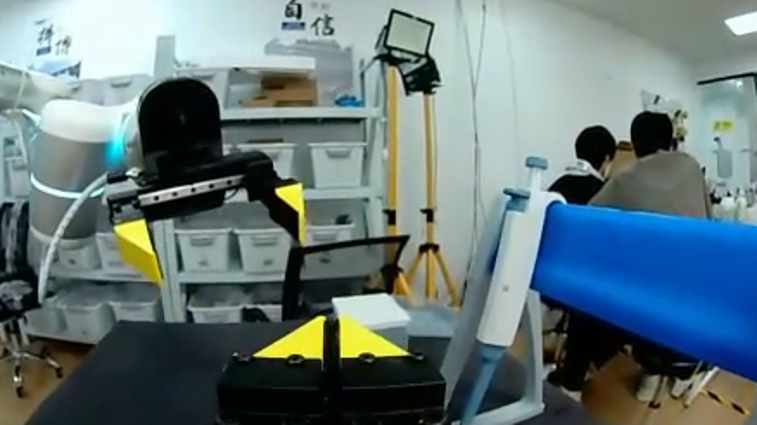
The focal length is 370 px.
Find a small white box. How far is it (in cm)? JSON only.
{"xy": [336, 159], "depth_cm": 185.5}
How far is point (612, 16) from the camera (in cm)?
267.5
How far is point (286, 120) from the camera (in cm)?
222.4
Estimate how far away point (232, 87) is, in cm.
214.7
